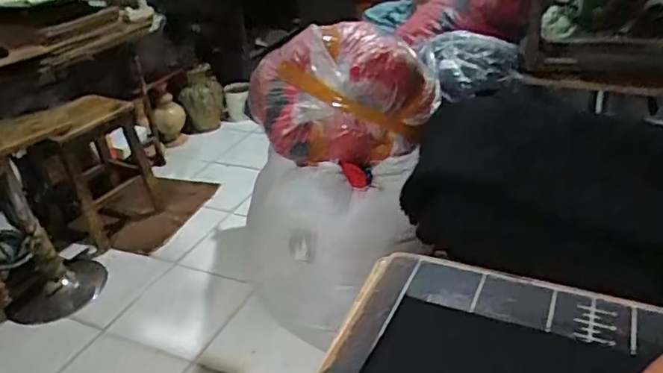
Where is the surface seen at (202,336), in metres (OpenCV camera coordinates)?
(-0.480, 0.560, 2.067)

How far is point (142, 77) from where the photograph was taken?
274.9cm

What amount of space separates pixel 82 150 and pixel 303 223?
1494mm

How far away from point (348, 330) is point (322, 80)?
2.779 feet

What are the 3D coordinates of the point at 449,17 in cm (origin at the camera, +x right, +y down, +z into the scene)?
(46.2, -66.4, 218.1)

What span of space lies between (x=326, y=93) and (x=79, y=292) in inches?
55.33

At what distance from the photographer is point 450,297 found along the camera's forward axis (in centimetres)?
80.1

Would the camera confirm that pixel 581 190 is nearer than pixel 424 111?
Yes

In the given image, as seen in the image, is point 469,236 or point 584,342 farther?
point 469,236

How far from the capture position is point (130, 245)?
2416 mm

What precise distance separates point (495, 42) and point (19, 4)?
191.1 cm

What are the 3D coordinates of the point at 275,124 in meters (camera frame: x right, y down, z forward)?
(-0.156, -0.170, 1.534)

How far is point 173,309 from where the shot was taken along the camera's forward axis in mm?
2027

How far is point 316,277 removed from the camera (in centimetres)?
153.2

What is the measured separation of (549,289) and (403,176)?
80.6 centimetres

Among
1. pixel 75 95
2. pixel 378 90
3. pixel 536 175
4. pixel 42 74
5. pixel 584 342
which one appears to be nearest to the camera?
pixel 584 342

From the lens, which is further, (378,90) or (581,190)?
(378,90)

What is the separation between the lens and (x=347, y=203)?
1464mm

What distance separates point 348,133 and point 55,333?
1294 mm

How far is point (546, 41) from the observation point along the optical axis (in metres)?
1.812

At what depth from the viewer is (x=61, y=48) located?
2.155 m

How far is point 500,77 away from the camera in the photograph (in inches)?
61.32

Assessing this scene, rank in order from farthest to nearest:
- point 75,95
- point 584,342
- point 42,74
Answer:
point 75,95, point 42,74, point 584,342
